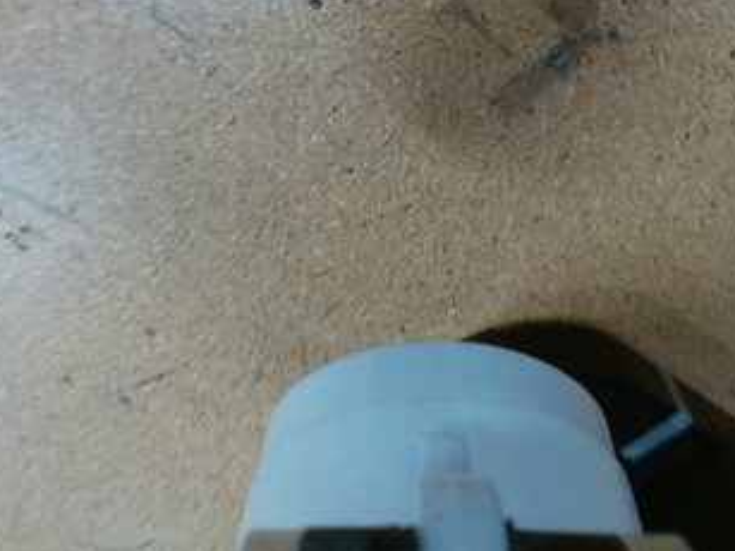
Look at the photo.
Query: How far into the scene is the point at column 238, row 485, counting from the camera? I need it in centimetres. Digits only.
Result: 36.9
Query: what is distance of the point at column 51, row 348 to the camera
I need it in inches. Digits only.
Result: 12.1
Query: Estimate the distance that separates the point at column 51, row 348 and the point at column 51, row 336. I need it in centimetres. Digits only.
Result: 0.7
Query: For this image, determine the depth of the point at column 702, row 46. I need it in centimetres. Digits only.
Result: 24.2
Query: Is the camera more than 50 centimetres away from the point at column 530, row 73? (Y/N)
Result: N
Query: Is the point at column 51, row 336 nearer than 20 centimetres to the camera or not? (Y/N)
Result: N
